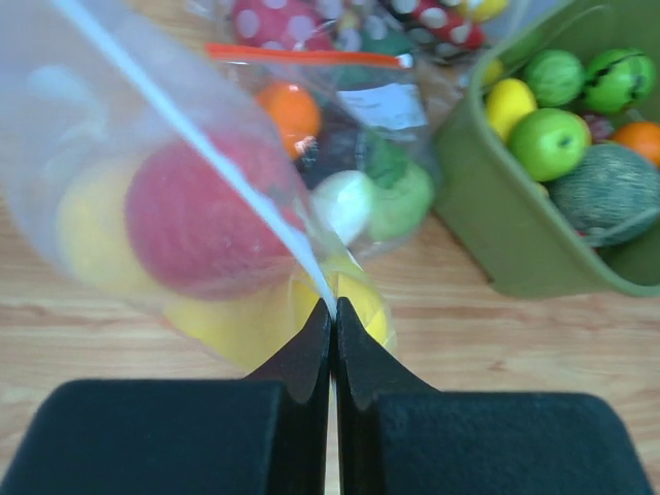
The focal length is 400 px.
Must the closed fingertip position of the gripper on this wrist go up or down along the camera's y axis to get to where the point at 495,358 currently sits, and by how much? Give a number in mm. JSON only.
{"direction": "down", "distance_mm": 108}

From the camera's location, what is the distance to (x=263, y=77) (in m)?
0.343

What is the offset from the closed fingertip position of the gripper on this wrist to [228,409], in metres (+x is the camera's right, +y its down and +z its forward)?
(-0.007, -0.008, -0.118)

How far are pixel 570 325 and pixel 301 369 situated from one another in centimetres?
54.8

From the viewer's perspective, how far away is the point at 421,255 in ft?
1.599

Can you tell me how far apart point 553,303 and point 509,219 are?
20.5cm

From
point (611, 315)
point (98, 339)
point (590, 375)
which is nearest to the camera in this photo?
point (98, 339)

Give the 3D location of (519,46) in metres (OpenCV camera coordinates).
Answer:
(0.194, -0.217, 0.424)

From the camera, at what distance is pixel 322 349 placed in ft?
0.308

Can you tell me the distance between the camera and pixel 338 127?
1.190 ft

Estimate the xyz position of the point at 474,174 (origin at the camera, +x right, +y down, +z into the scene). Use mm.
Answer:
(134, -74, 390)

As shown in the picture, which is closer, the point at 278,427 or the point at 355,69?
the point at 278,427

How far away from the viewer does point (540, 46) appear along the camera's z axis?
0.543 m

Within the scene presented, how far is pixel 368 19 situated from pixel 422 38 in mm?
106

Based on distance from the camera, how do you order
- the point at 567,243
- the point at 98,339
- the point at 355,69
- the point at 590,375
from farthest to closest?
the point at 590,375, the point at 355,69, the point at 98,339, the point at 567,243

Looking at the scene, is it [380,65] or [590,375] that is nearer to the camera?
[380,65]

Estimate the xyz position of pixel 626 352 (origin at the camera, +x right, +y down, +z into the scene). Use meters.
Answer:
(0.392, 0.137, 0.537)

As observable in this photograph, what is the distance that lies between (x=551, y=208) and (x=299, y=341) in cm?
31.4

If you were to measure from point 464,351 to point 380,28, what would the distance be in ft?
1.247

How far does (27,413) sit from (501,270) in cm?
47.9

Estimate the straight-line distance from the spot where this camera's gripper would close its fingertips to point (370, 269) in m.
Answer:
0.316

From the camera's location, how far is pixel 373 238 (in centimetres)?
41.4

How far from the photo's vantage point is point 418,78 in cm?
51.8

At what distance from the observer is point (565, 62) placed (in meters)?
0.516

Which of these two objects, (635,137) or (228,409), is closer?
(228,409)

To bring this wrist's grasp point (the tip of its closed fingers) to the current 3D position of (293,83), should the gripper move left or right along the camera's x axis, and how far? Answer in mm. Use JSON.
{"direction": "left", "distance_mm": 38}

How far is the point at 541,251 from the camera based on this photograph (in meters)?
0.381
